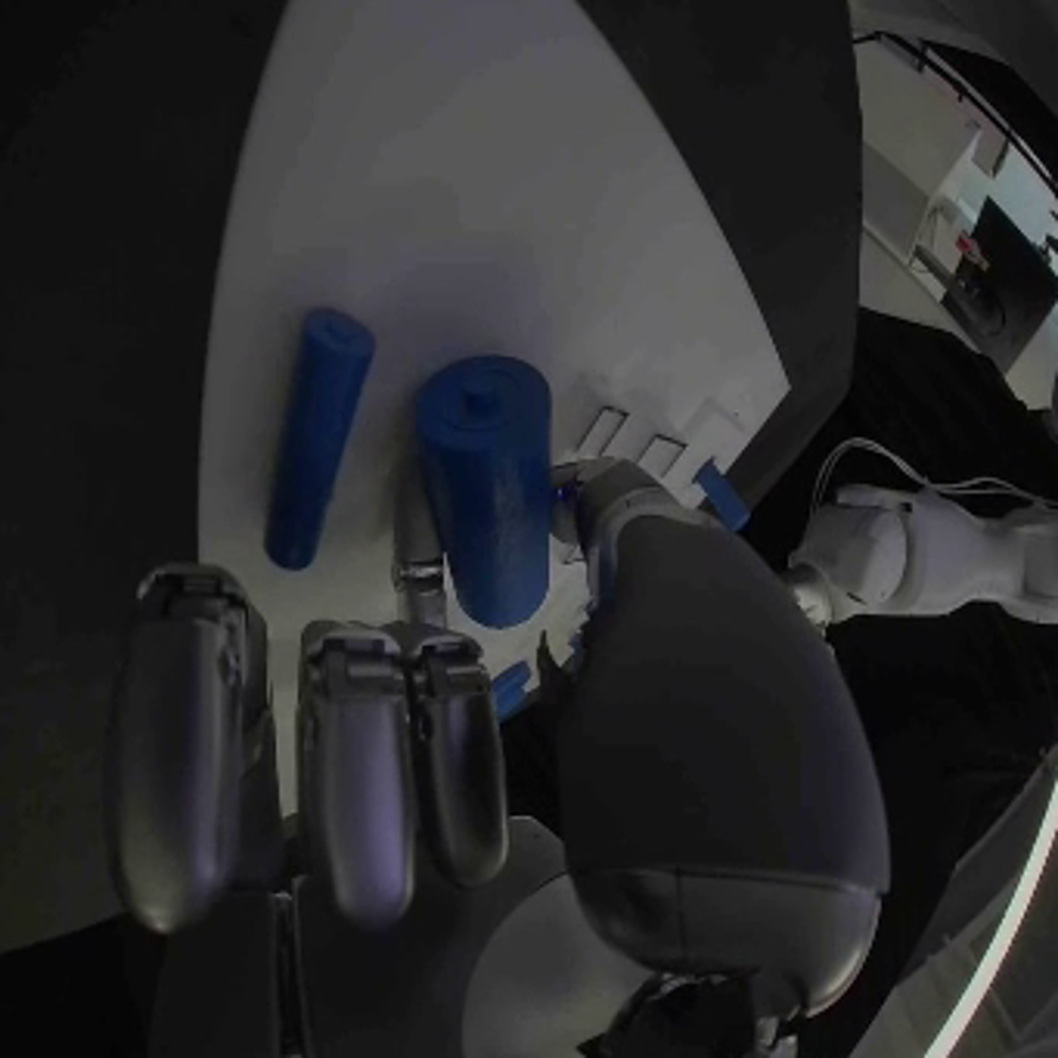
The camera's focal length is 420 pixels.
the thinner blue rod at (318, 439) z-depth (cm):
7.9
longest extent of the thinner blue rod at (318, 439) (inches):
2.0
